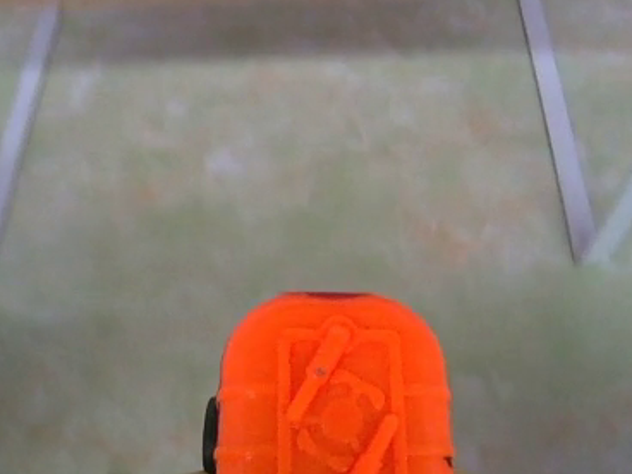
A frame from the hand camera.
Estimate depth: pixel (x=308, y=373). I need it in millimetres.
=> 70 millimetres.
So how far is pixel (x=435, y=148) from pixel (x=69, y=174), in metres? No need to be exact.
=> 0.19 metres.
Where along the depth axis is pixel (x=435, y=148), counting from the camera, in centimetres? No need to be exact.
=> 34 centimetres.
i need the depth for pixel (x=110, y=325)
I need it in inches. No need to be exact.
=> 12 inches.
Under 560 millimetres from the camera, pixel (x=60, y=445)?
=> Yes.
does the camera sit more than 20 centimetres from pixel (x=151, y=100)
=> Yes.
